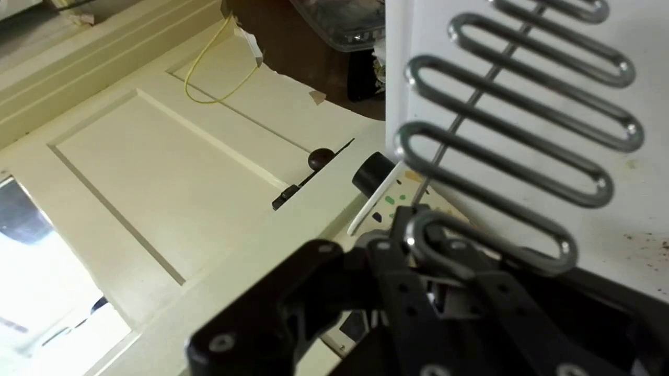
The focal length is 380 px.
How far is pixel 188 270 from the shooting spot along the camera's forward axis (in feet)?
2.342

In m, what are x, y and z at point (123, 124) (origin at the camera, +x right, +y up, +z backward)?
(-0.585, 0.177, -1.047)

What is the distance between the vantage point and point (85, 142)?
101.5cm

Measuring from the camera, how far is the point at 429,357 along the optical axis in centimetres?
7.2

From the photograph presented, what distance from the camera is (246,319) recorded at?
0.092 meters

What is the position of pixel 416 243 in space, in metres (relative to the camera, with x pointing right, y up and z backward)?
(0.027, -0.019, -0.132)

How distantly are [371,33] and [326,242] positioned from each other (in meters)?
0.510

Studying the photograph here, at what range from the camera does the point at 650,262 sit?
0.755 ft

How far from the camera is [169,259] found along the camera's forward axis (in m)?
0.736

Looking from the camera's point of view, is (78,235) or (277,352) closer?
(277,352)

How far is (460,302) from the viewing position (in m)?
0.109

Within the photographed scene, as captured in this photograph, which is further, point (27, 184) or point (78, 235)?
point (27, 184)

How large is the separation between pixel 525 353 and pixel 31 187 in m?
1.148

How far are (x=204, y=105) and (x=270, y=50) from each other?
549mm

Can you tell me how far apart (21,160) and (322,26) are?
0.921 metres

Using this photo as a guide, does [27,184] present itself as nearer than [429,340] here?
No

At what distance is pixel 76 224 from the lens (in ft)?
2.706
